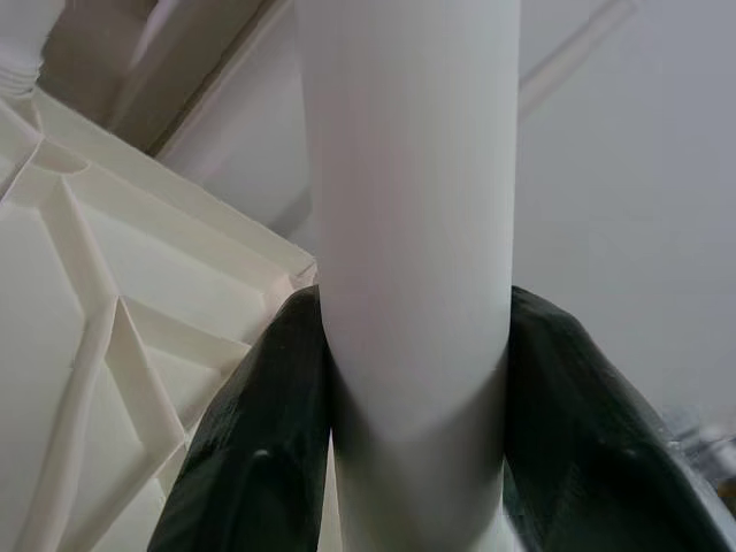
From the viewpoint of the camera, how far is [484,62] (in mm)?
62

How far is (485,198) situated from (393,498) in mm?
48

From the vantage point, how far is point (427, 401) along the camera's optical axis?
2.63 inches

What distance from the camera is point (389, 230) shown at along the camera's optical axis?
0.063 metres

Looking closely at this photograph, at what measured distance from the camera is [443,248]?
63 millimetres

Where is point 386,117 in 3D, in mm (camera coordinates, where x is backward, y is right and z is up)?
(-60, 1, 21)

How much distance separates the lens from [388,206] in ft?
0.205

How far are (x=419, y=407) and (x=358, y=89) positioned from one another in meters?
0.045

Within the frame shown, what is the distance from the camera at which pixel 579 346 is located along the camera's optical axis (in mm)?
65

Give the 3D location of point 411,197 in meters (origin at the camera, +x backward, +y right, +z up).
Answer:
(-0.062, 0.005, 0.011)

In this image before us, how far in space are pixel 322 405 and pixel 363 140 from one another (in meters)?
0.038

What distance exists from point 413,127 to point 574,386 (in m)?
0.040

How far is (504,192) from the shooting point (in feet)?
0.222

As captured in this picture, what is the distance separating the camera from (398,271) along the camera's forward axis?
0.064 metres

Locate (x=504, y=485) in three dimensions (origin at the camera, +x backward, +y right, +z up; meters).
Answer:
(-0.079, 0.022, -0.036)

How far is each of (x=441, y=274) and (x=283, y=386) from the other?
1.02 inches

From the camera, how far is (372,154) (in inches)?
2.43

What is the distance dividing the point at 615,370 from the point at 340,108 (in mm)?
52
